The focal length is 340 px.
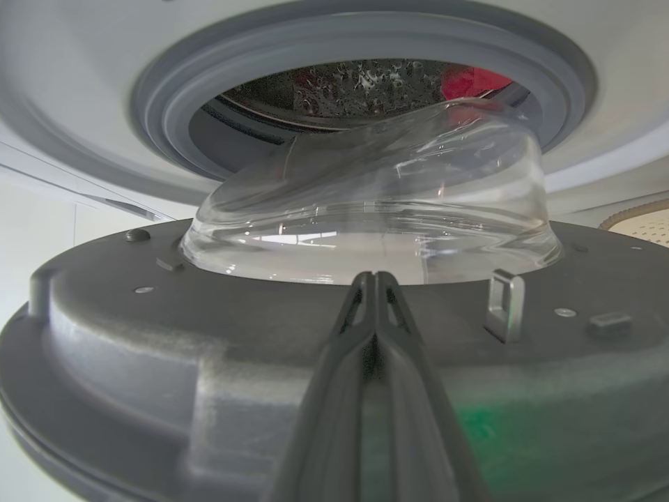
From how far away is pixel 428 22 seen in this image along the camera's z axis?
0.113 metres

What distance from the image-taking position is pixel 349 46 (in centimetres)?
12.8

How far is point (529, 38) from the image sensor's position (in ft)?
0.369

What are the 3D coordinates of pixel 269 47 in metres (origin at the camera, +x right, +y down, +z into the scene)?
(-0.024, -0.076, 0.136)

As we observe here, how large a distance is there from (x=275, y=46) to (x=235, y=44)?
0.055ft

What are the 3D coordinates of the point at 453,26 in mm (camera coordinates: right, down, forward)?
(39, -73, 112)

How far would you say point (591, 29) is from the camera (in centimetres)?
10.5

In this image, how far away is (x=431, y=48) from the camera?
0.122 metres

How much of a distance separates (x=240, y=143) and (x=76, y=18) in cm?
17.4

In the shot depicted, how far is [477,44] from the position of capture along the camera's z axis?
0.118m

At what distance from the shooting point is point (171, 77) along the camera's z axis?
0.166m

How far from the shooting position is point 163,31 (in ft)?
0.459

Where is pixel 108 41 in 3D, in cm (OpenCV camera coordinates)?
(-9.2, -8.5, 15.0)

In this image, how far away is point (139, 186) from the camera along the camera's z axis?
31.1cm
